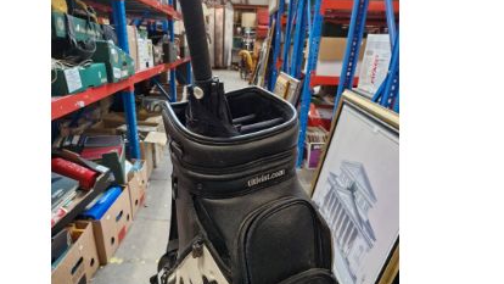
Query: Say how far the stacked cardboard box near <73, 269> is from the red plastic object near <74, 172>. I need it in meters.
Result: 0.41 metres
